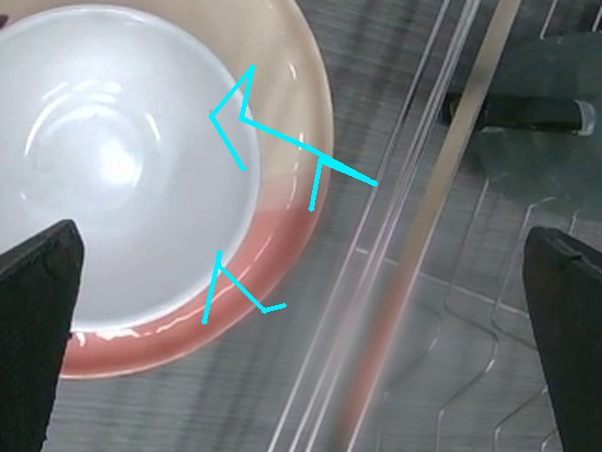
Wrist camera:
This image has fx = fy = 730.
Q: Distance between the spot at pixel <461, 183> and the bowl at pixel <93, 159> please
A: 7.4 in.
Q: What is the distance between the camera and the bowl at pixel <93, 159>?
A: 12.4 in.
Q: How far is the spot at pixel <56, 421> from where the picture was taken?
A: 13.1 in.
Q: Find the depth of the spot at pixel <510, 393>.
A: 16.3 in.
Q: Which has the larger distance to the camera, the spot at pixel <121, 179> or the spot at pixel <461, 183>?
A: The spot at pixel <461, 183>.
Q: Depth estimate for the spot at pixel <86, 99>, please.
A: 12.1 in.
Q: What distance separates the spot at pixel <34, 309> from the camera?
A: 5.0 in.
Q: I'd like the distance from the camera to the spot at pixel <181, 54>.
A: 10.7 in.
